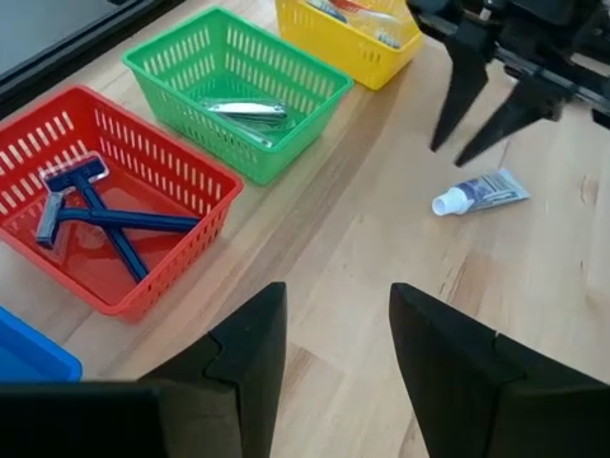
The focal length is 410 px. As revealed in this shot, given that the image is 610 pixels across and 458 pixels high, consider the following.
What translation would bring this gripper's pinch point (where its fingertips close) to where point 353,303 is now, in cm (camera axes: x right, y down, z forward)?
(2.4, 3.2, 17.8)

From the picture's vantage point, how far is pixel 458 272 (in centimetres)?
31.3

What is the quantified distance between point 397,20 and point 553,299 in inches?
12.60

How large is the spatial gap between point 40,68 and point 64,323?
236mm

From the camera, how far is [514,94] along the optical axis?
0.28 m

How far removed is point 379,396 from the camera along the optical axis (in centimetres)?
25.4

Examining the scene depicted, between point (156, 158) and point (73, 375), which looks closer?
point (73, 375)

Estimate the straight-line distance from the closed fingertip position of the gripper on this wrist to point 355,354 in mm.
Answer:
171

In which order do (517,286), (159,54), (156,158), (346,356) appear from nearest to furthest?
1. (346,356)
2. (156,158)
3. (517,286)
4. (159,54)

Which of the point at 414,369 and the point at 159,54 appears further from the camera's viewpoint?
the point at 159,54

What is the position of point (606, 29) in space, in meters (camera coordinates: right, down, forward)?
(0.381, -0.251, 0.518)

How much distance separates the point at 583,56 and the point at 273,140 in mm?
440

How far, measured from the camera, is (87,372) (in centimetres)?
24.0

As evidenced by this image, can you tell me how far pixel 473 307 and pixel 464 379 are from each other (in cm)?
25.3

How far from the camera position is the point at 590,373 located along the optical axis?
281 millimetres

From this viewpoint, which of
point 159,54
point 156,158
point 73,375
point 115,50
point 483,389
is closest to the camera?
point 483,389

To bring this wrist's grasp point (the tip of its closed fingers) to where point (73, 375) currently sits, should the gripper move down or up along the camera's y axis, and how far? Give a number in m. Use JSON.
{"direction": "down", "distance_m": 0.048}

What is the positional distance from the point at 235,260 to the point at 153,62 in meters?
0.18

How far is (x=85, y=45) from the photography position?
38.1 centimetres

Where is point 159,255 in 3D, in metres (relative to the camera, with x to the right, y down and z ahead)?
(-0.101, 0.018, 0.285)

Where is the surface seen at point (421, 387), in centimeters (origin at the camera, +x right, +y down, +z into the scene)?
(2.4, 3.3, 8.4)

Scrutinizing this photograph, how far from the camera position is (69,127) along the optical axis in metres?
0.30

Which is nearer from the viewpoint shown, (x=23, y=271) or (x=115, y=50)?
(x=23, y=271)

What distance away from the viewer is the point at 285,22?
1.391 ft

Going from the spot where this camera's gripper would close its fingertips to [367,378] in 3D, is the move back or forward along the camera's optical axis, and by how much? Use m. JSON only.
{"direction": "forward", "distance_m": 0.150}

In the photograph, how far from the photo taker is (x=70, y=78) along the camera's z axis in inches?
14.77

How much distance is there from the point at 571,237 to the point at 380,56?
23.2 centimetres
